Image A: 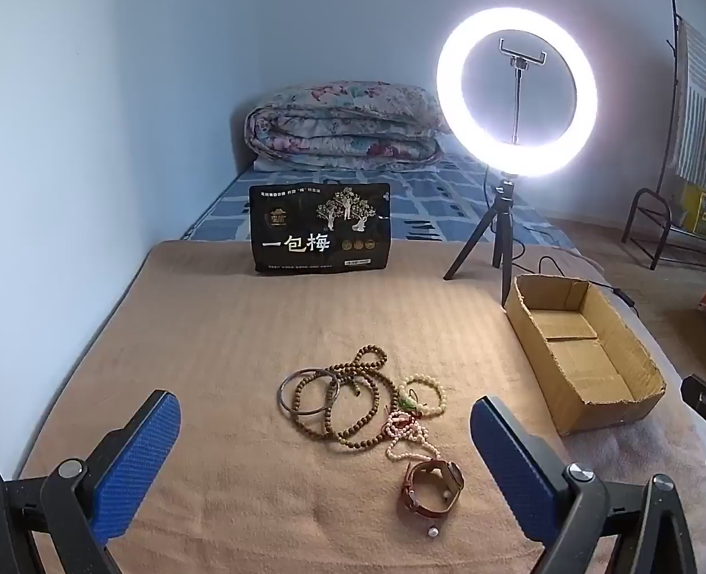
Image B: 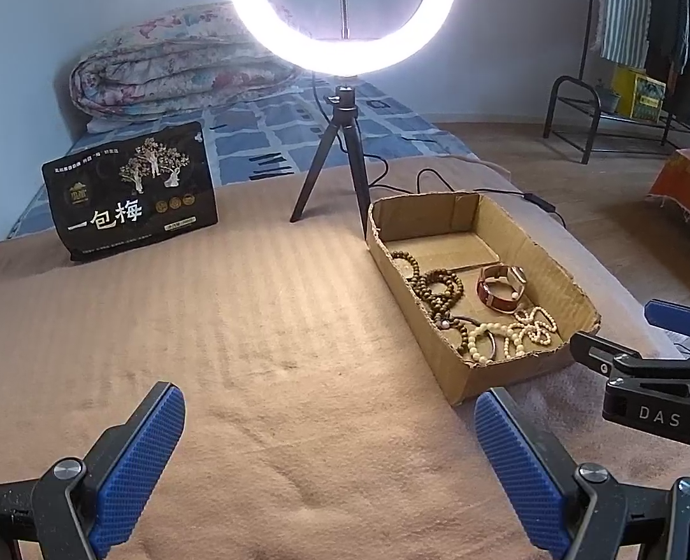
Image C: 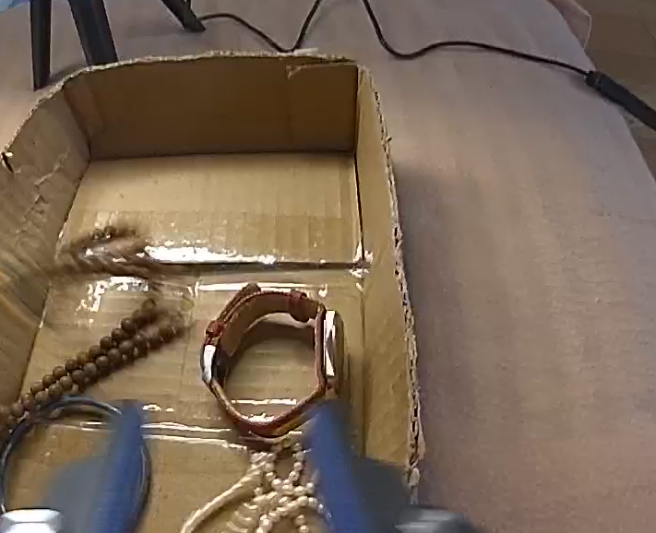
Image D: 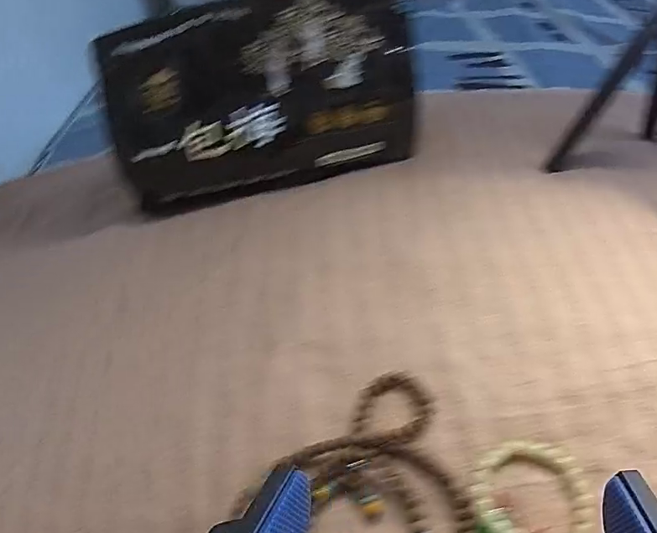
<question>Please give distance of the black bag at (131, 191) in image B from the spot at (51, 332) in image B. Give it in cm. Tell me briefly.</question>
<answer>About 21.8cm apart.</answer>
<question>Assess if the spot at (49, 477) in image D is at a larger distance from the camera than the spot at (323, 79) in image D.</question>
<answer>nope</answer>
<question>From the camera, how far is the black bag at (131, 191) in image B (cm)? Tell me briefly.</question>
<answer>Roughly 46.8cm.</answer>
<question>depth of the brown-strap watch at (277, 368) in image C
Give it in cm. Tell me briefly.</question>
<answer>The camera is 23.5cm from the brown-strap watch at (277, 368) in image C.</answer>
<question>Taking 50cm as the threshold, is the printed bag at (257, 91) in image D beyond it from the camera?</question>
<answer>nope</answer>
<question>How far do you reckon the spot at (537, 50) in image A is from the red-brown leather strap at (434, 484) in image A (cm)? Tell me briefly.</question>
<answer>Estimated: 56.6cm.</answer>
